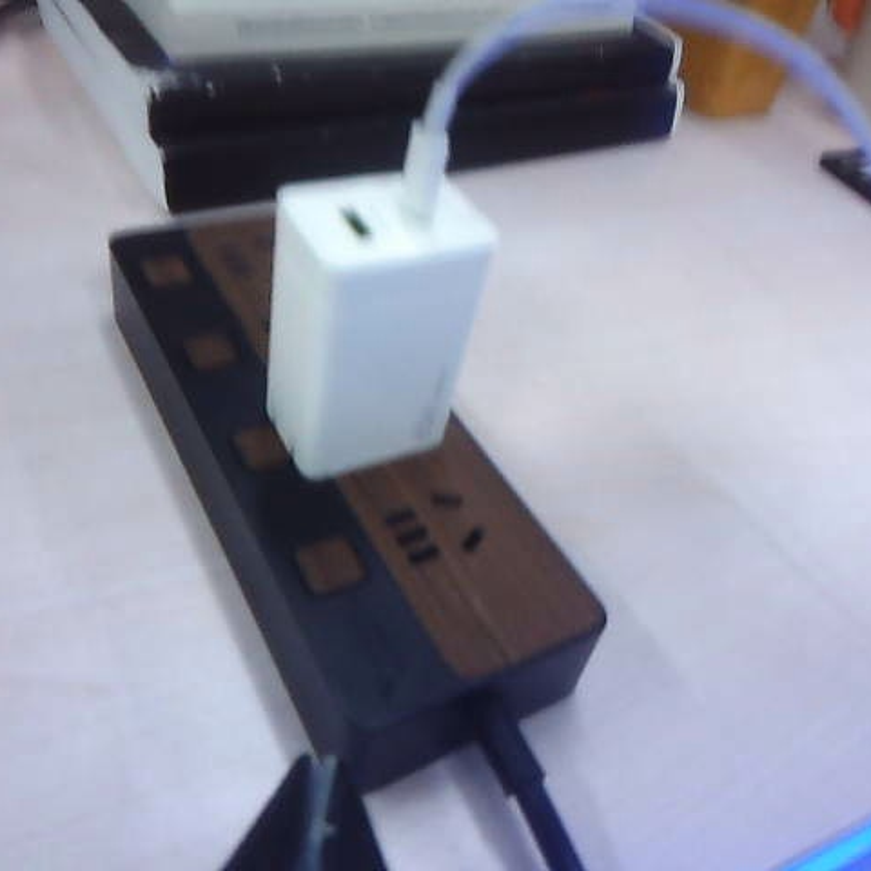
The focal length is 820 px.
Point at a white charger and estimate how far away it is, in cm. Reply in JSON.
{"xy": [380, 276], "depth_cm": 17.6}
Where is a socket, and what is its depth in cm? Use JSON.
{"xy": [409, 588], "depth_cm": 19.5}
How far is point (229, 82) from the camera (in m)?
0.338
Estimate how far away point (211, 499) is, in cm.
23.3
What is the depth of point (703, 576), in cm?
25.2
